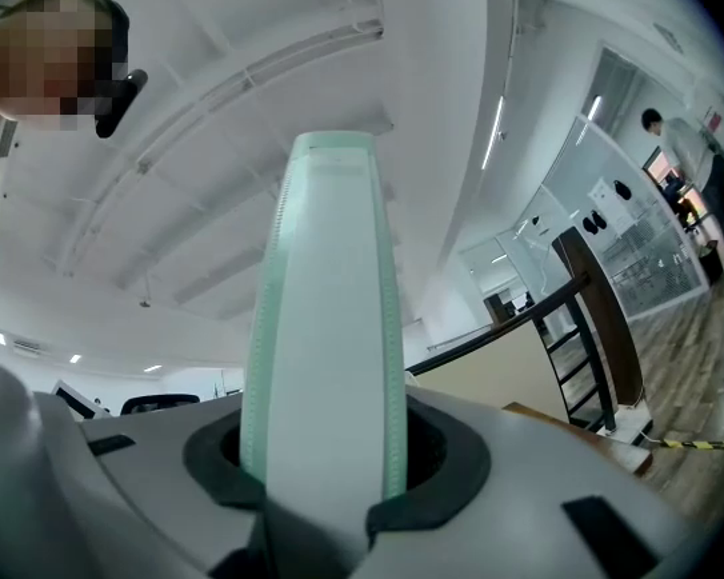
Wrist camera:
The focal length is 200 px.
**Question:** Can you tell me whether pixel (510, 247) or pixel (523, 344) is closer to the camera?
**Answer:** pixel (523, 344)

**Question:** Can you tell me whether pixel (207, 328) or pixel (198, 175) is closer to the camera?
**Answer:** pixel (198, 175)

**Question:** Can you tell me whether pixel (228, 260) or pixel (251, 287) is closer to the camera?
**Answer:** pixel (228, 260)

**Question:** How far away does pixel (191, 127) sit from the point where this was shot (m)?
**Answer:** 1.17 metres

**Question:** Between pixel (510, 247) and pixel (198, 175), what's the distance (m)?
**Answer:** 5.06 metres

